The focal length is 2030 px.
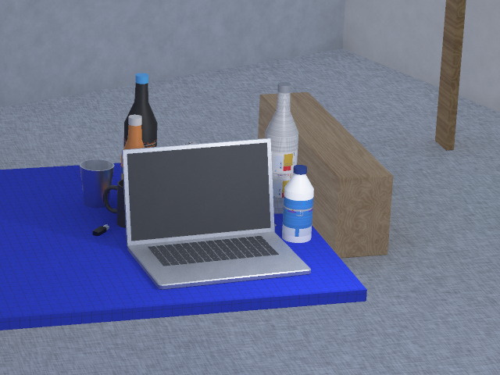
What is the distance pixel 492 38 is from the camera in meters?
7.874

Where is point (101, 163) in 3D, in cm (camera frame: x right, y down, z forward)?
(-34.2, -5.5, 468.4)

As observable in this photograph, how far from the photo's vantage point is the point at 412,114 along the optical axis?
7.842 m

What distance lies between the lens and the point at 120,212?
454.1 cm

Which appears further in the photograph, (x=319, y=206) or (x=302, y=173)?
(x=319, y=206)

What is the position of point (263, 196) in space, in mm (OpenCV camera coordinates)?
(30, 20, 4516)

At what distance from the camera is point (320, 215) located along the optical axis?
6.527 m

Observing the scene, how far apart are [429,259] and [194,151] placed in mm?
2140

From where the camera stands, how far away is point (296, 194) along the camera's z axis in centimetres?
446.8

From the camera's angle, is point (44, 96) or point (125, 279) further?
point (44, 96)

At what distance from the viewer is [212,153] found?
4.464 metres

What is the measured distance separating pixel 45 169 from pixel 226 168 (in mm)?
599

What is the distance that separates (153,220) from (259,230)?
25.0 centimetres

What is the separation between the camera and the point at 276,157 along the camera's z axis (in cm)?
462.5

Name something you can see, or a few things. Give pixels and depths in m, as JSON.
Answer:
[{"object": "laptop", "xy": [205, 214], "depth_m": 4.472}, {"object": "bottle", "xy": [282, 145], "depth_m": 4.613}]

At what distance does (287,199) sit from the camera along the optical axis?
14.714 feet

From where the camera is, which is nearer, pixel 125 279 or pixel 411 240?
pixel 125 279

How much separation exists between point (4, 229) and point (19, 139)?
288.9 cm
